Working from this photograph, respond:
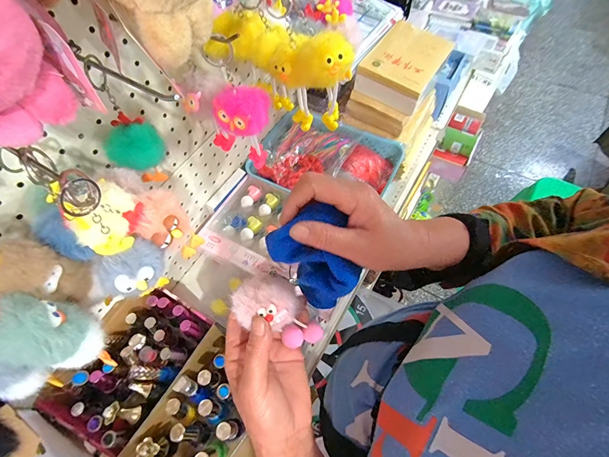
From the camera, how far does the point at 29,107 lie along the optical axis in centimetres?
15.7

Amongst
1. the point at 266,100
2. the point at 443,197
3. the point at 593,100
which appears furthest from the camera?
the point at 593,100

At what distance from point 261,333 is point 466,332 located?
6.61 inches

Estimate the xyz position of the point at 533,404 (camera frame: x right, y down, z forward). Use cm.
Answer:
(14.1, 10.9, 19.7)

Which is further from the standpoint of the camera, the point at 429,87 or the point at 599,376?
the point at 429,87

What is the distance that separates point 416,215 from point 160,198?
979 mm

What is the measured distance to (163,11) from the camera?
0.160 m

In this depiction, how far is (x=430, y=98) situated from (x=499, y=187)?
107.9cm

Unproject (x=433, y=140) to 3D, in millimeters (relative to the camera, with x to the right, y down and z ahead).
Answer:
(312, -214, 776)

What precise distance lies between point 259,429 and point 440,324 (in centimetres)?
17.9

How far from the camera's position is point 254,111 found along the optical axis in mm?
335

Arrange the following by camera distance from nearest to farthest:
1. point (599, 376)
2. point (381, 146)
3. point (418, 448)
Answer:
point (599, 376) < point (418, 448) < point (381, 146)

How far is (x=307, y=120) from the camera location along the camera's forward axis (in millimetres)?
433

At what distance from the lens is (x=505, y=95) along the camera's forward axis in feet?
6.057

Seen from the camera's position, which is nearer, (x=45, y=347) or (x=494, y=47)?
(x=45, y=347)

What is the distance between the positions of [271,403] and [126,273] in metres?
0.167

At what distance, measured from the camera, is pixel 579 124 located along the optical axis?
174.7 centimetres

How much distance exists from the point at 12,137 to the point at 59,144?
20.6cm

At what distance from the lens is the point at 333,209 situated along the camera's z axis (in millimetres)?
275

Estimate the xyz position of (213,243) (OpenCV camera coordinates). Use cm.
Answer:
(-15.7, 2.5, 54.7)

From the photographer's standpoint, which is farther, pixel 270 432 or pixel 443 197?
pixel 443 197

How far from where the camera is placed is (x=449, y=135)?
36.23 inches

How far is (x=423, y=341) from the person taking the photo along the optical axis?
28.4cm
